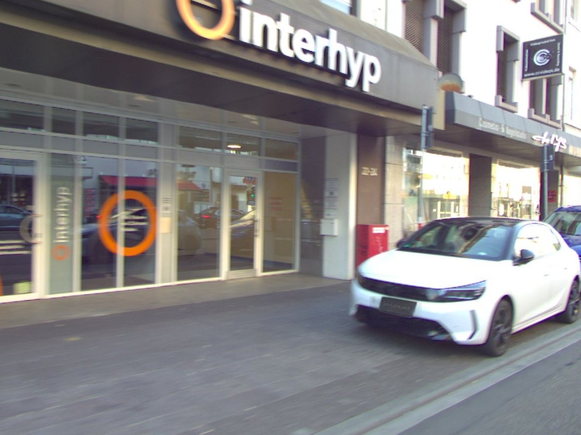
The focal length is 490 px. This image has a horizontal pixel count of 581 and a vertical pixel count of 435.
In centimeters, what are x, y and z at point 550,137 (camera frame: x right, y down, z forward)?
(702, -209, 1404)

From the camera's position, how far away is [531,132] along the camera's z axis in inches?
511

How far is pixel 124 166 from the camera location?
812 centimetres

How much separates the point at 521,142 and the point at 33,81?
39.5 feet

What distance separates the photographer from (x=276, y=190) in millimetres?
13010

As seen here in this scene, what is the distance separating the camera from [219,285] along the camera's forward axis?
8899 mm

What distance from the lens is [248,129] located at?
10.2m

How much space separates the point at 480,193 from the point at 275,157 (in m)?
7.55

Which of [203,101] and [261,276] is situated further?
[261,276]

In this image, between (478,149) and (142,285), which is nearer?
(142,285)

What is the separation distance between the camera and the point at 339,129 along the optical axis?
10.6 m

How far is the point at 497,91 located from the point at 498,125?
4099mm

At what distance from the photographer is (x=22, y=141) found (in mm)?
7004

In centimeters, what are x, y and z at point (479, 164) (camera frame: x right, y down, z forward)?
(563, -154, 1534)

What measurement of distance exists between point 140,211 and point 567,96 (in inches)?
677

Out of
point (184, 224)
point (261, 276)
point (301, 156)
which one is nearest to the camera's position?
point (261, 276)

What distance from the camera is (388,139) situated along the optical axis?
11.1 metres

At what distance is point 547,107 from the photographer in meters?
18.1

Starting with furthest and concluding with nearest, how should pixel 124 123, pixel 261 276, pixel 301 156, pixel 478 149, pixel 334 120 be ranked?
pixel 478 149, pixel 301 156, pixel 261 276, pixel 334 120, pixel 124 123

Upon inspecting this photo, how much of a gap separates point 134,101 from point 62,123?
2.23 m

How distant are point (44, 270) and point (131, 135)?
330 centimetres

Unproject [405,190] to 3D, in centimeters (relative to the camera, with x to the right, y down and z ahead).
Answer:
(283, -66, 1257)

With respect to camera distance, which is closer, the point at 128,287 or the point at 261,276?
the point at 128,287
